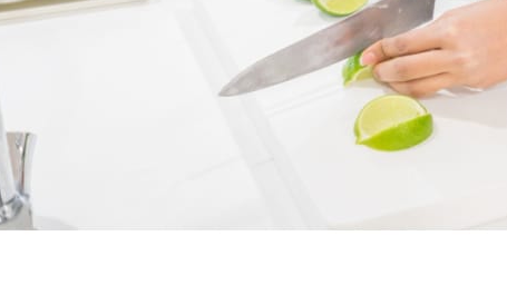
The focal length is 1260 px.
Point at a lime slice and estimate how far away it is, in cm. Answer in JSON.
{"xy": [392, 123], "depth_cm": 93.7}
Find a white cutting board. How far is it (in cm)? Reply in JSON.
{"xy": [431, 174], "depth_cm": 90.0}
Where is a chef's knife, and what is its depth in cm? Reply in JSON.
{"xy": [341, 37], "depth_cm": 99.5}
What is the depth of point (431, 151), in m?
0.93
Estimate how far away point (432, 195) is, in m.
0.88
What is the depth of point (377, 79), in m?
1.00
